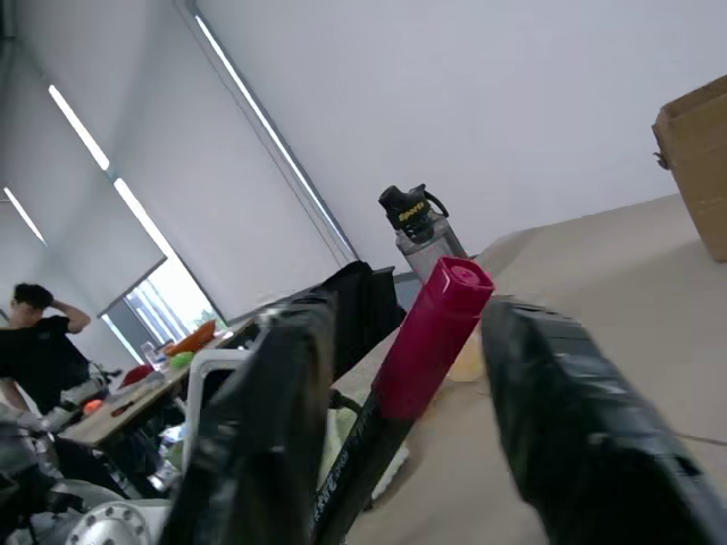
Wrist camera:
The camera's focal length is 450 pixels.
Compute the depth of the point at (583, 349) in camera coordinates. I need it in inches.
2.9 inches

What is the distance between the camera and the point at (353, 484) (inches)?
5.3 inches

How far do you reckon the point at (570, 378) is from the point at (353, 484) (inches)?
3.6 inches

